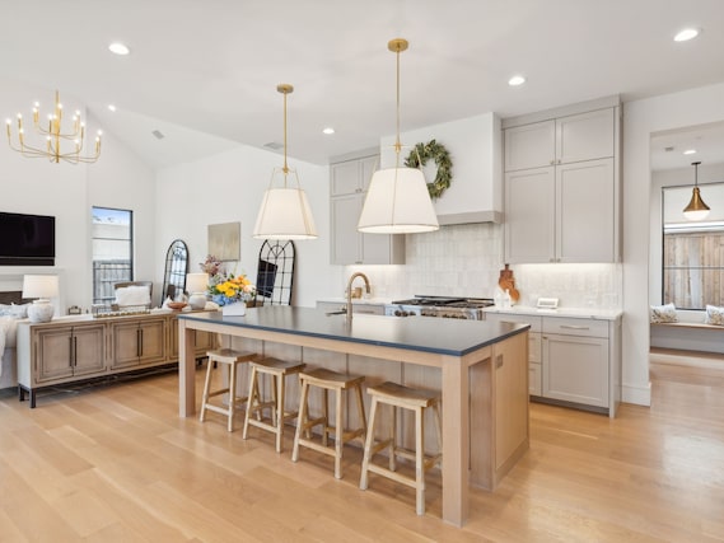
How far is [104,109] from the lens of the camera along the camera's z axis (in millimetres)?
7907

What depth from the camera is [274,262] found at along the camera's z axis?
7171 mm

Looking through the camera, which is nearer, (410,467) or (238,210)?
(410,467)

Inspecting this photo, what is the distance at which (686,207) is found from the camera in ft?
22.0

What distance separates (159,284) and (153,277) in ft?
0.80

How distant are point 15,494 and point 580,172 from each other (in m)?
4.94

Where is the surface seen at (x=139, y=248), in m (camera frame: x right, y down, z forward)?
(-4.64, -0.48, 9.07)

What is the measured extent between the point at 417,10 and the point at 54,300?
774 cm

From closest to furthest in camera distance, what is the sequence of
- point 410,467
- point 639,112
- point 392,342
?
point 392,342
point 410,467
point 639,112

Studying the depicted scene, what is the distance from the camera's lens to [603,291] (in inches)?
174

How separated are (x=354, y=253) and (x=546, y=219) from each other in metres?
2.35

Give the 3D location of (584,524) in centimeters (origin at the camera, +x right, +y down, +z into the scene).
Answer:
(112, 128, 229)

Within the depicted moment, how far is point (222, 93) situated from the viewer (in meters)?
3.84

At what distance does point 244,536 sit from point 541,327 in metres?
3.09

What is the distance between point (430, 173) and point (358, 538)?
3.64m

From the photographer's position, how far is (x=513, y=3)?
8.66 feet

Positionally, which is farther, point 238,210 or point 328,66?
point 238,210

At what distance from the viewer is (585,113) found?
4199 millimetres

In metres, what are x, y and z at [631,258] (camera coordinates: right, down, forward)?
(2.52, -0.12, 4.26)

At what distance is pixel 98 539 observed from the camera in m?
2.10

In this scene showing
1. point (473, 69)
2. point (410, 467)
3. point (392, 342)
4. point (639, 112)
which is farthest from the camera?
point (639, 112)

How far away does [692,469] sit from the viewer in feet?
9.53

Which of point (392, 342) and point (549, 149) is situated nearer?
point (392, 342)
